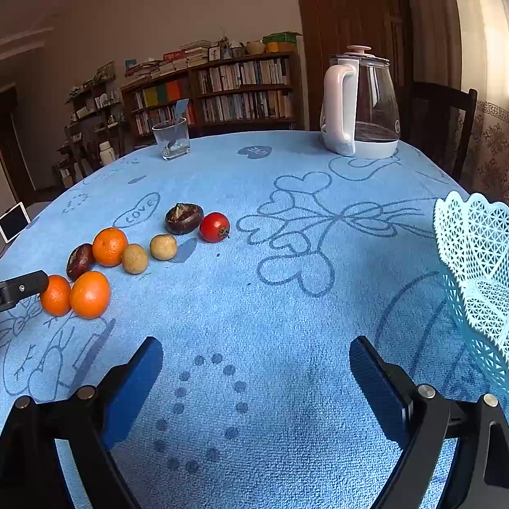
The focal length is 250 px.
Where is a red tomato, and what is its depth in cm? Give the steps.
Pixel: (214, 228)
Opposite edges: (199, 227), (229, 227)
Apparent size = 229 − 199 = 30 px
True size ≈ 2.9 cm
Distance from the camera = focal length × true size ÷ apparent size = 250 × 2.9 ÷ 30 = 24.2 cm
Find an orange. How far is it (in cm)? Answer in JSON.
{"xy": [90, 293], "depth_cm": 16.9}
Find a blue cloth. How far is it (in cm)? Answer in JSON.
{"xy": [255, 433], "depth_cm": 11.2}
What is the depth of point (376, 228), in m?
0.230
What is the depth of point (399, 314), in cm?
15.6
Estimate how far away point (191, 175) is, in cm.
36.8
